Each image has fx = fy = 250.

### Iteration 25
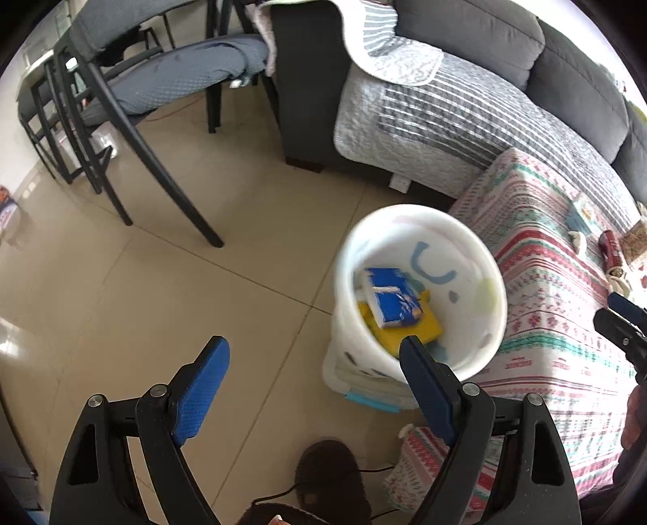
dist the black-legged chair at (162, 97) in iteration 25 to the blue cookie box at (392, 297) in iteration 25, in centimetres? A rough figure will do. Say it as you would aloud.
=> Fifty centimetres
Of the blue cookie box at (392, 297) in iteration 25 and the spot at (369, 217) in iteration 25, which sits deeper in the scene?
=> The blue cookie box at (392, 297) in iteration 25

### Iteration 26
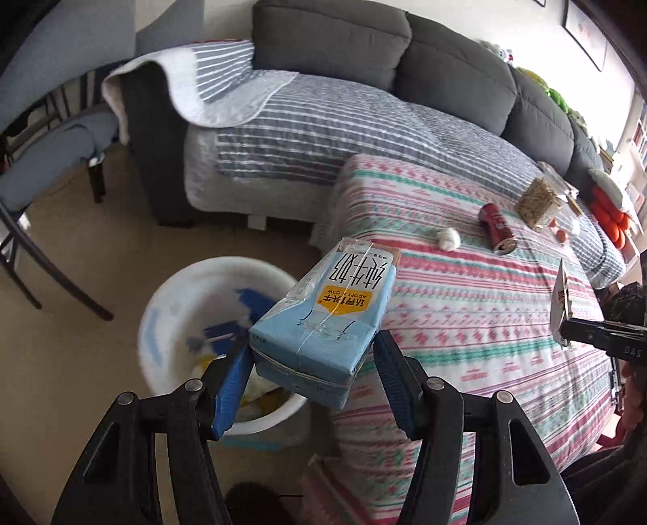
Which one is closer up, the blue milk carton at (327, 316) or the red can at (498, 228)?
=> The blue milk carton
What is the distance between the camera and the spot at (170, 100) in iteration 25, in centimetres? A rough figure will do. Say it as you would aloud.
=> Thirty centimetres

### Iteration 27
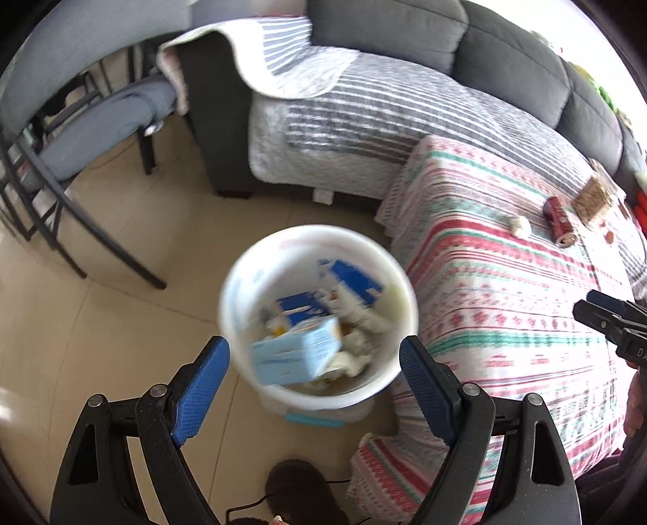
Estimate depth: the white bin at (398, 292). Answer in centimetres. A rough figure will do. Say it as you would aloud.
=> Twenty-six centimetres
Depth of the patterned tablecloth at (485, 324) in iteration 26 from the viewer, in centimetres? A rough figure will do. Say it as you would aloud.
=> Twenty-seven centimetres
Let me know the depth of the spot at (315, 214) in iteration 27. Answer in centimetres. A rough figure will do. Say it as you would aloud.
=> Seventy-four centimetres
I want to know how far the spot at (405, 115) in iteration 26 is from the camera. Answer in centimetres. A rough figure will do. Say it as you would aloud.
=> Fifty-six centimetres
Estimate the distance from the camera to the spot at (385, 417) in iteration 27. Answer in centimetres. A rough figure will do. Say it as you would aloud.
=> Forty-six centimetres
